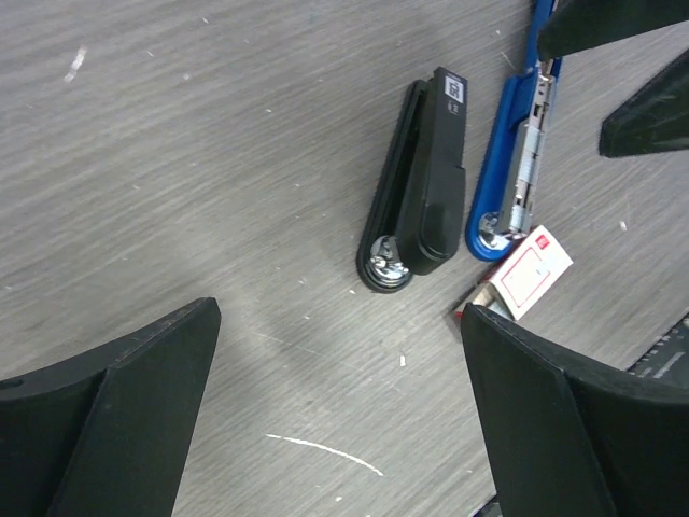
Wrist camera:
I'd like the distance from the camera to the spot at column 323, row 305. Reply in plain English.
The camera sees the spot at column 323, row 305 at a depth of 10.7 in.

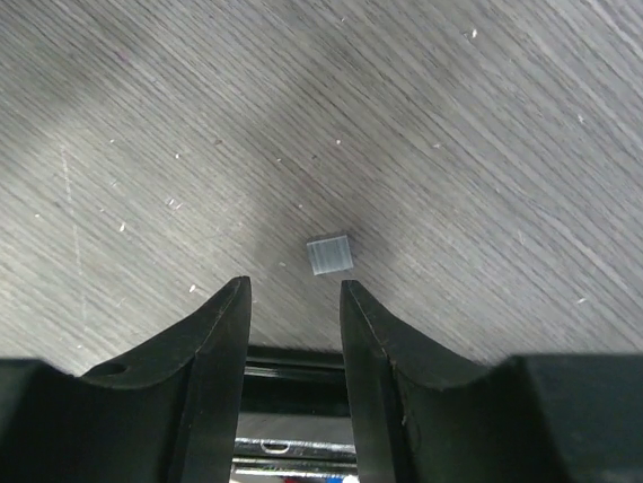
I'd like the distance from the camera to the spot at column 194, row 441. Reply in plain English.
The camera sees the spot at column 194, row 441 at a depth of 2.9 in.

